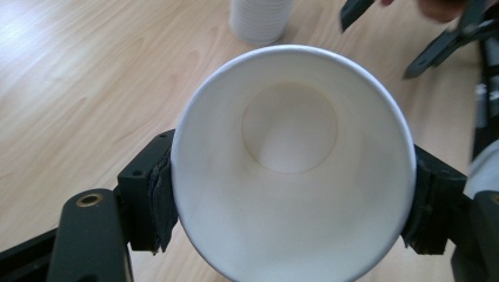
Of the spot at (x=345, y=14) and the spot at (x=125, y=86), the spot at (x=345, y=14) is higher.
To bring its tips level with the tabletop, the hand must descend 14.0 cm.
